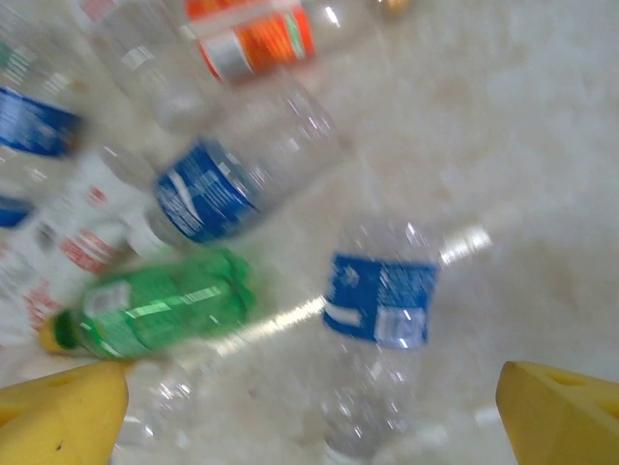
[request] What's the grasp width for the green bottle seen at column 140, row 312?
(A) 276 millimeters (B) 55 millimeters (C) 94 millimeters (D) 161 millimeters
[reply] B
